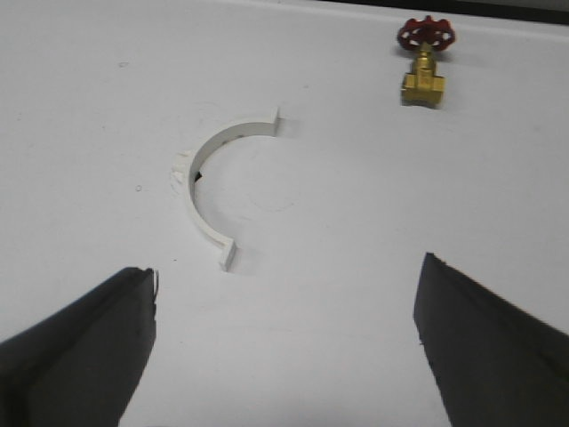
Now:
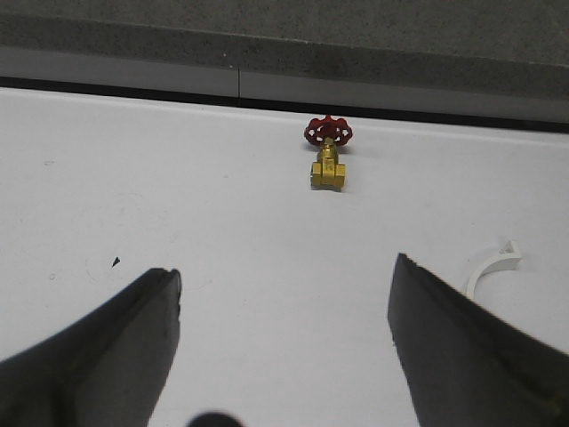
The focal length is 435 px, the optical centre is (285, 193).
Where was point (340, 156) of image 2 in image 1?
[439, 64]
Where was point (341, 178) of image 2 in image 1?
[438, 93]
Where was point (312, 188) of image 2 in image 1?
[403, 103]
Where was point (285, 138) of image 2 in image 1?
[375, 40]
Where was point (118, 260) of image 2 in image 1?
[200, 175]
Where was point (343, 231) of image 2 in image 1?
[435, 156]
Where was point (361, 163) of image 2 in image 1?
[462, 73]
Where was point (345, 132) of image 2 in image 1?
[446, 36]
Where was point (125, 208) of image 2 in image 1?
[204, 119]
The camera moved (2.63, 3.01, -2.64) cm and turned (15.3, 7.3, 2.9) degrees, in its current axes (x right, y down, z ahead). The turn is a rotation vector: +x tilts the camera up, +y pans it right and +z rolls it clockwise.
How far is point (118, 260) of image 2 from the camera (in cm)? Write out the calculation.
In image 1: (200, 175)
Lens distortion: small
Corrected for the turn = (200, 175) rotated by (-15.3, -7.3, -2.9) degrees = (139, 301)
Parallax in y = 301 - 260 = 41 px
Pixels from centre = 301 - 193 = 108 px
Depth = (focal length × move down - pixels from centre × move ahead) / parallax = (435 × 3.01 - 108 × (-2.64)) / 41 = (1309.35 - (-285.12)) / 41 = 1594.47 / 41 = 38.9 cm
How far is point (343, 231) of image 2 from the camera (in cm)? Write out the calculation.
In image 1: (435, 156)
Lens distortion: small
Corrected for the turn = (435, 156) rotated by (-15.3, -7.3, -2.9) degrees = (377, 266)
Parallax in y = 266 - 231 = 35 px
Pixels from centre = 266 - 193 = 73 px
Depth = (focal length × move down - pixels from centre × move ahead) / parallax = (435 × 3.01 - 73 × (-2.64)) / 35 = (1309.35 - (-192.72)) / 35 = 1502.07 / 35 = 42.9 cm
